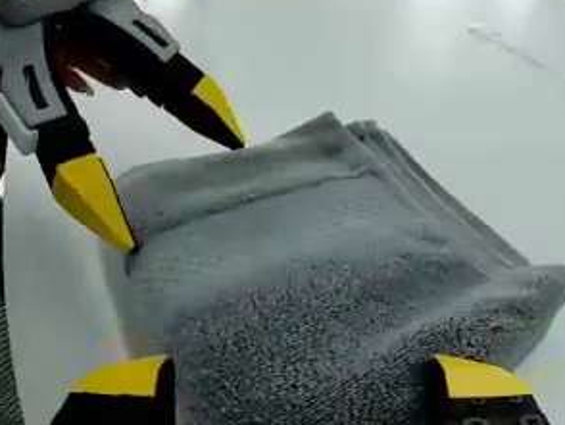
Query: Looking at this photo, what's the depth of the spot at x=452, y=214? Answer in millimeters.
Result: Around 212mm.
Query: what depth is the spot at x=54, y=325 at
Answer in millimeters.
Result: It's about 194mm away.
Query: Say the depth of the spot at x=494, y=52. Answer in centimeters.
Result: It's 41.9cm away.
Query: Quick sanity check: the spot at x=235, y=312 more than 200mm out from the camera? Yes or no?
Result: no
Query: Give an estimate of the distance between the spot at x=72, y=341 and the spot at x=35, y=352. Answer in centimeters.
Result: roughly 2.4cm
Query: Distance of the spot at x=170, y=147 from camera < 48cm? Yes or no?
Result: yes
